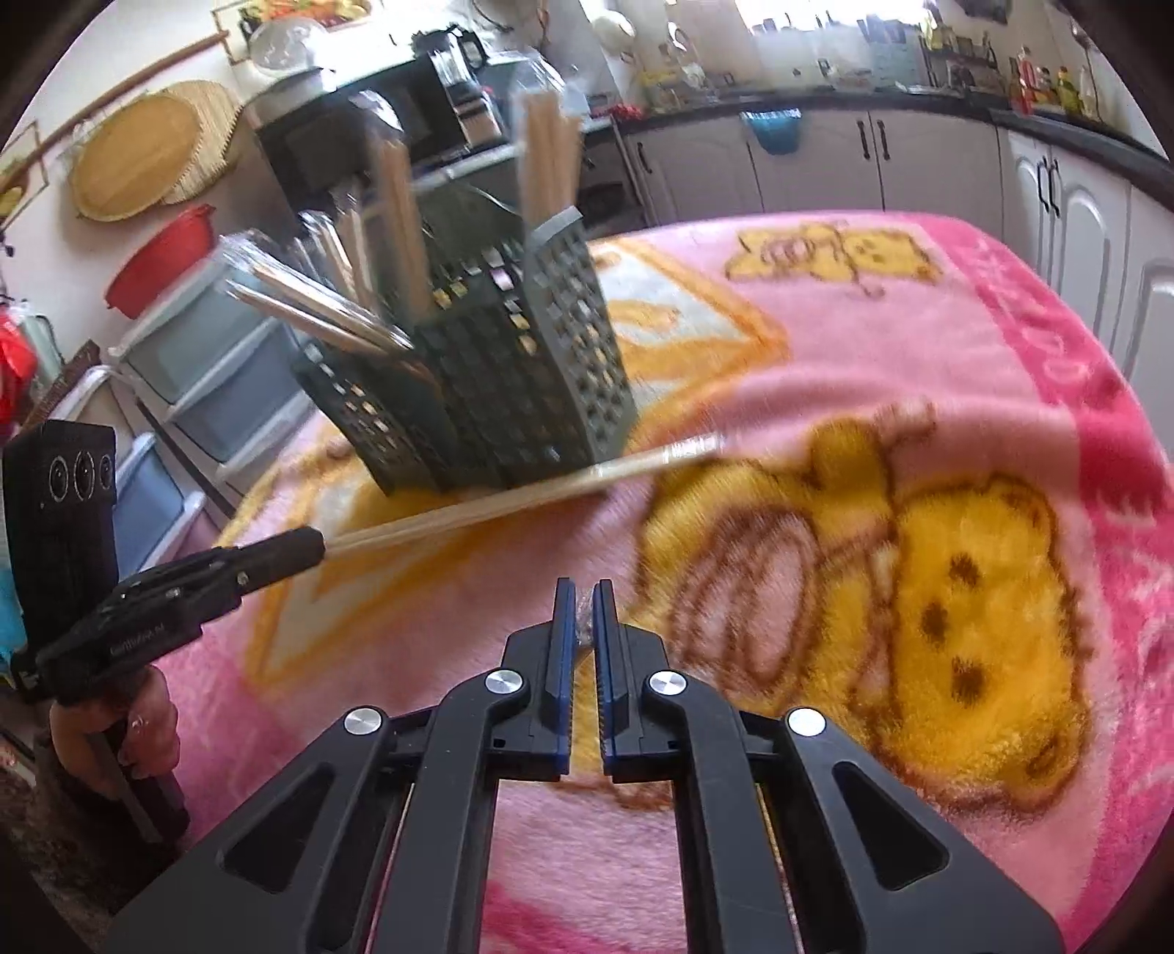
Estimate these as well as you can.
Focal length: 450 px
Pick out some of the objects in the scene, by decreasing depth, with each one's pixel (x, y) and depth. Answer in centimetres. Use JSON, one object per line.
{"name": "white kitchen cabinet", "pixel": [705, 169], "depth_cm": 118.0}
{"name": "white kitchen cabinet", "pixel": [835, 165], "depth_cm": 92.2}
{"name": "plastic storage drawer", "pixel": [223, 421], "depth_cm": 63.6}

